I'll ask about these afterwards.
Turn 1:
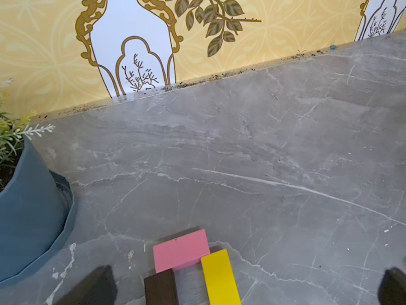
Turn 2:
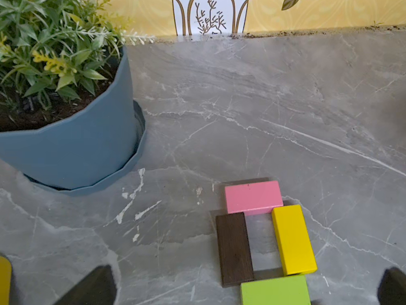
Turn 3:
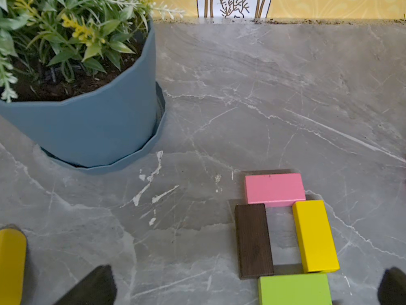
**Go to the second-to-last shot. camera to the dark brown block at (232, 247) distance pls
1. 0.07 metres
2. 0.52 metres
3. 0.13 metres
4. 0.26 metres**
4

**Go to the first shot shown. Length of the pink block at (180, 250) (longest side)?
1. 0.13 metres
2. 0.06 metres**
2

